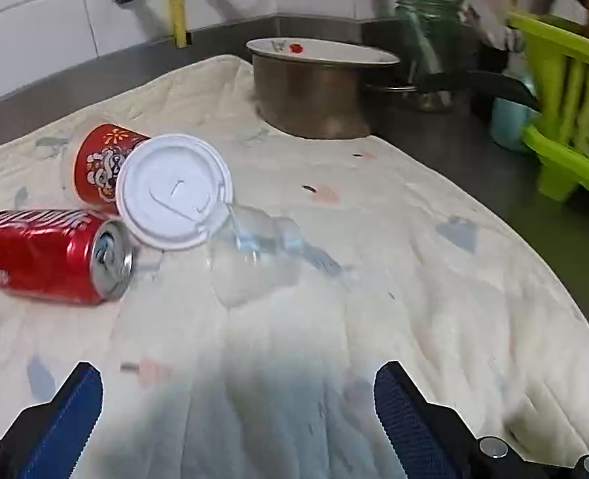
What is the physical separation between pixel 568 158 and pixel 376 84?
8.58 inches

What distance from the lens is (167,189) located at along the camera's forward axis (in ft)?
0.95

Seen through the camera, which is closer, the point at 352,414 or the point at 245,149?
the point at 352,414

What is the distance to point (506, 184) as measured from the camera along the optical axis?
1.286 feet

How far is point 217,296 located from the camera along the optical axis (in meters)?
0.26

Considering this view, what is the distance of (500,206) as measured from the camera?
36.0 centimetres

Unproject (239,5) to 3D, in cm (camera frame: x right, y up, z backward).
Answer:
(-7.4, 37.5, -56.3)

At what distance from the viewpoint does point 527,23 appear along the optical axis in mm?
290

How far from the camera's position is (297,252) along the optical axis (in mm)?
297

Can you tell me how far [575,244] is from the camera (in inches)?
12.36

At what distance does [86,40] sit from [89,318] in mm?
382

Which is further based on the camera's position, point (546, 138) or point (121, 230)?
point (546, 138)

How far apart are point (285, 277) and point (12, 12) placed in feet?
1.45

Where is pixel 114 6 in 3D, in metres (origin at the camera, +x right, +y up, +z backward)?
(-0.223, 0.313, -0.429)

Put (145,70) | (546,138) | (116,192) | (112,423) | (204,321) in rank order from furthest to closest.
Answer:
1. (145,70)
2. (546,138)
3. (116,192)
4. (204,321)
5. (112,423)

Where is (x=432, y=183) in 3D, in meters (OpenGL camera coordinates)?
(0.136, 0.055, -0.376)

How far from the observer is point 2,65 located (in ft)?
1.17

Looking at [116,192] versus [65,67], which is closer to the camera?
[116,192]

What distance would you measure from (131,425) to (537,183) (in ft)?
1.46

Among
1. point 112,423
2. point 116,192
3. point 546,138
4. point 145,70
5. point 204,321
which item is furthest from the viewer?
point 145,70

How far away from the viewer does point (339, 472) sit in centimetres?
17.0

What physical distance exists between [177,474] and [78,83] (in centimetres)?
46.0

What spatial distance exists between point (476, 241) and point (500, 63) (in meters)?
0.33
